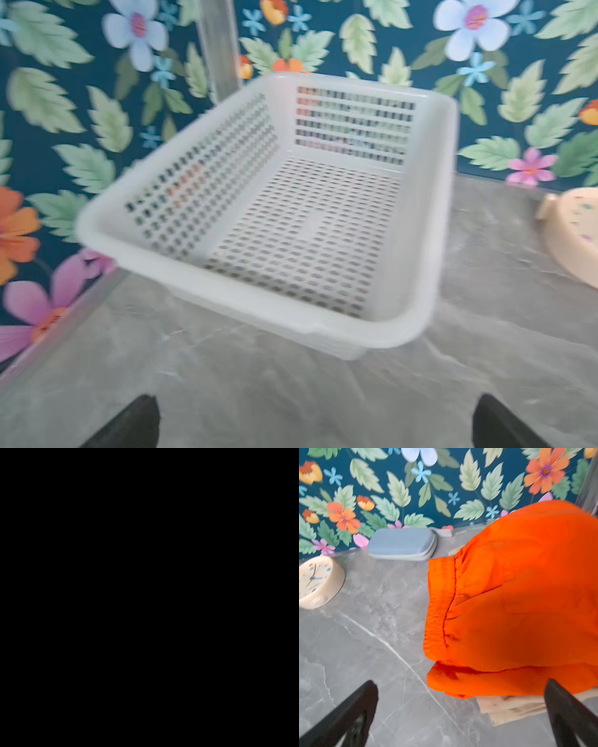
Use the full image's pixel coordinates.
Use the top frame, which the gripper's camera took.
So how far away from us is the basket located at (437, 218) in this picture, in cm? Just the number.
23.4
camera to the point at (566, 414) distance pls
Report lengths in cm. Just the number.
22.6
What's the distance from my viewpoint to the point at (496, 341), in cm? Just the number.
27.2
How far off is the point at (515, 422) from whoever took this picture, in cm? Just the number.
7.3
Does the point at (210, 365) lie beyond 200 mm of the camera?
yes
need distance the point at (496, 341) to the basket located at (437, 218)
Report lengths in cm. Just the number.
13.0
